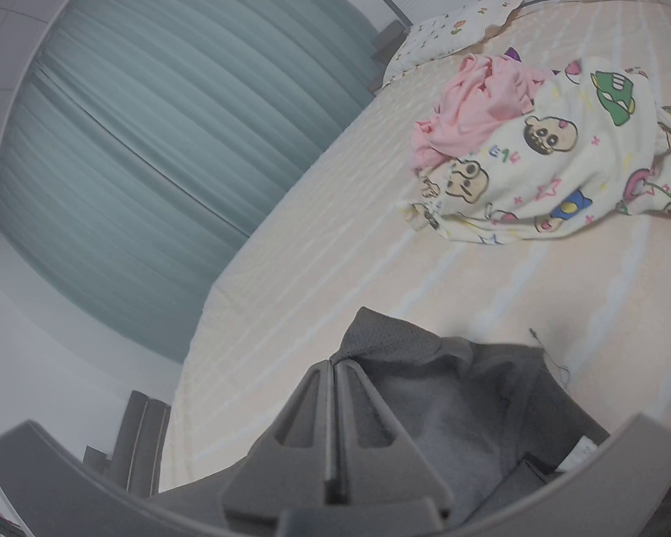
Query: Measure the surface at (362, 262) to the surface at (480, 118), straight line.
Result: about 0.242 m
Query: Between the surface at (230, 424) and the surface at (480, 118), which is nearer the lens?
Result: the surface at (480, 118)
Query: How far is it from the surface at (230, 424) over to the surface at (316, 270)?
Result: about 0.334 m
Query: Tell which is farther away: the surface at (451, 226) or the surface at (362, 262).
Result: the surface at (362, 262)
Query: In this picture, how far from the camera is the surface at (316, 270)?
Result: about 0.415 m
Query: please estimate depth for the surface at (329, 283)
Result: about 0.361 m
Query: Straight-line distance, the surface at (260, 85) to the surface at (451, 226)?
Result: about 1.442 m
